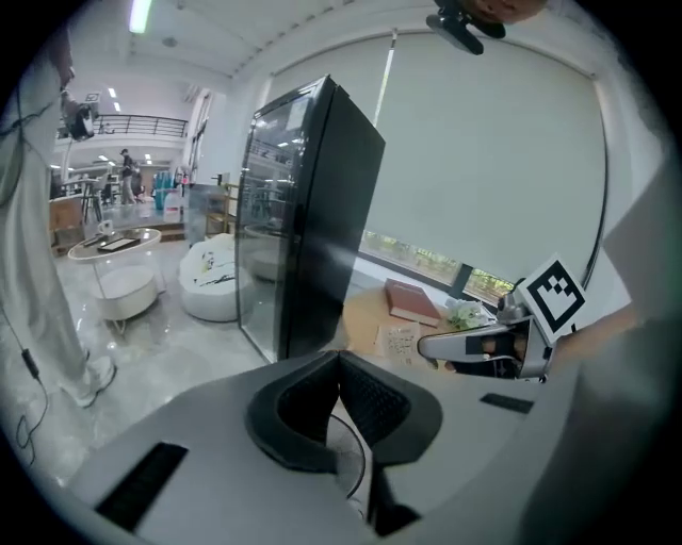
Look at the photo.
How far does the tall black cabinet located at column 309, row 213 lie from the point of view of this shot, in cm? Depth: 40.3 cm.
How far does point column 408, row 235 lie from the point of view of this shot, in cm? Depth: 95.3 cm.
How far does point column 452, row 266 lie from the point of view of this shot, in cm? Depth: 98.3 cm.
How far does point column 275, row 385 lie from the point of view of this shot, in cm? Depth: 6.2 cm.
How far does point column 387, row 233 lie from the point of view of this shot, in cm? Depth: 101.6 cm.
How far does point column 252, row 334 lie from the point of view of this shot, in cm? Depth: 69.1 cm.
